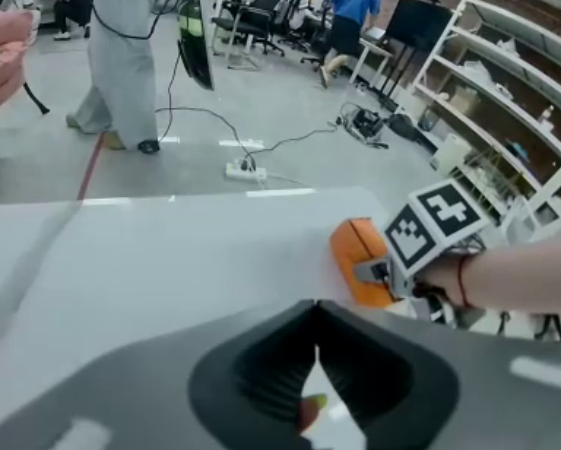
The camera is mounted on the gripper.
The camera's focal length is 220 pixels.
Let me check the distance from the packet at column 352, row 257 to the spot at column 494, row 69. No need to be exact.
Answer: 325 cm.
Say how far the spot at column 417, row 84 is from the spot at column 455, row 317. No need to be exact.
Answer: 296 cm.
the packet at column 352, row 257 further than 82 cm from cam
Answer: No.
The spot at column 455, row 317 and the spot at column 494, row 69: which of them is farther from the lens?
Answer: The spot at column 494, row 69.
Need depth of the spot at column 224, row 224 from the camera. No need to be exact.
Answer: 36 cm.
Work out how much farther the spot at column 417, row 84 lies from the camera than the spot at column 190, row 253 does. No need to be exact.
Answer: 170 cm.
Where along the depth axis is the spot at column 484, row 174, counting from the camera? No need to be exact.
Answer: 174 cm.
